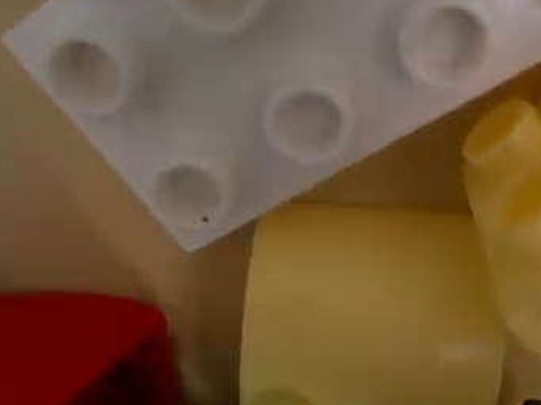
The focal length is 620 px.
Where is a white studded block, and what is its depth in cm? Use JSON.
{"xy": [311, 24], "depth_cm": 6.6}
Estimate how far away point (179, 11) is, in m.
0.063
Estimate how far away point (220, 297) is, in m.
0.095
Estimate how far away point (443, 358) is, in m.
0.075
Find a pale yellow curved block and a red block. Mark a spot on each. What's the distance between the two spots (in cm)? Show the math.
Pale yellow curved block: at (369, 322), depth ≈ 7.5 cm
Red block: at (11, 399), depth ≈ 7.6 cm
Difference across the image ≈ 4.6 cm
Depth difference = 7.6 - 7.5 = 0.1 cm
Straight-line distance = √(difference across the image² + depth difference²) = √(4.6² + 0.1²) = 4.6 cm
